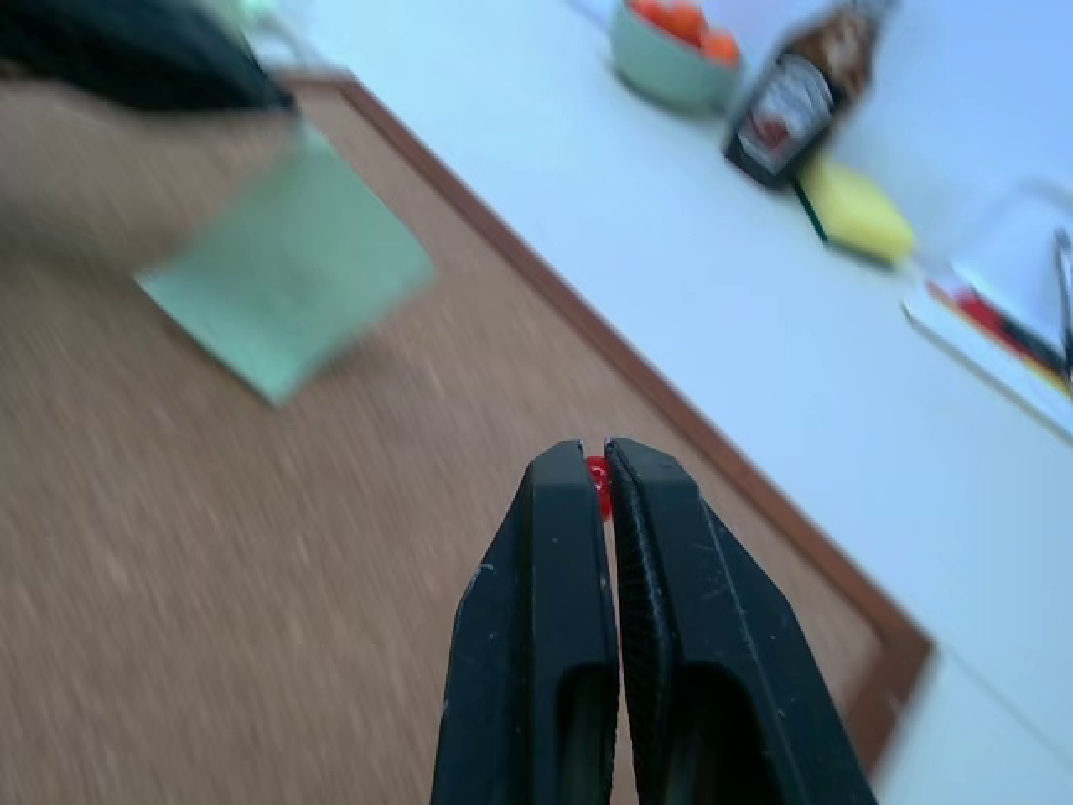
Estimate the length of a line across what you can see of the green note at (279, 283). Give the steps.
Actual size ≈ 7.1 cm
Edges: (208, 349), (374, 196)
Size in pixels = √((374 - 208)² + (349 - 196)²) = 226 px
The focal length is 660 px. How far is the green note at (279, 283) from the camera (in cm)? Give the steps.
Depth = focal length · actual size / size in pixels = 660 · 7.1 / 226 = 20.7 cm
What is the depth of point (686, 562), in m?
0.068
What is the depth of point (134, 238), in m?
0.225
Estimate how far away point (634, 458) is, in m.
0.089
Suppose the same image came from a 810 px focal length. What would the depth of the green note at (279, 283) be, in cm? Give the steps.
Depth = focal length · actual size / size in pixels = 810 · 7.1 / 226 = 25.4 cm
